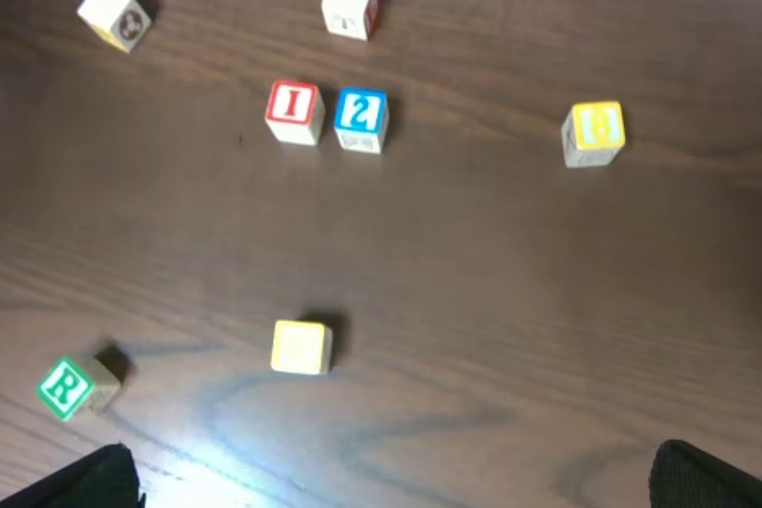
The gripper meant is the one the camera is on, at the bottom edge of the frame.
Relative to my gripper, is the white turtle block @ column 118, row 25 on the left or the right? left
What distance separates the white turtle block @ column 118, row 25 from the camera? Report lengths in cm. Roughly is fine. 38
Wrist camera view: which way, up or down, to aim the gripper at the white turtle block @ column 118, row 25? up
